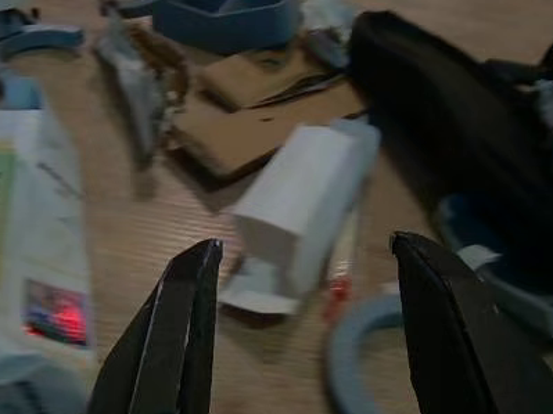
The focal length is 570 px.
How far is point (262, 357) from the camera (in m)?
0.203
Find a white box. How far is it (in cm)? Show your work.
Position in the image: (305, 200)
Opposite edges: (248, 191), (337, 233)
Span in pixels = sqrt((337 - 248)**2 + (233 - 191)**2) = 98 px
Actual span ~ 4.4 cm
Distance from the camera = focal length * actual span / span in pixels = 570 * 4.4 / 98 = 25.6 cm
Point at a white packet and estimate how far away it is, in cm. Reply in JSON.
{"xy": [2, 262], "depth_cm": 18.4}
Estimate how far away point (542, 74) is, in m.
0.339
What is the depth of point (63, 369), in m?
0.160
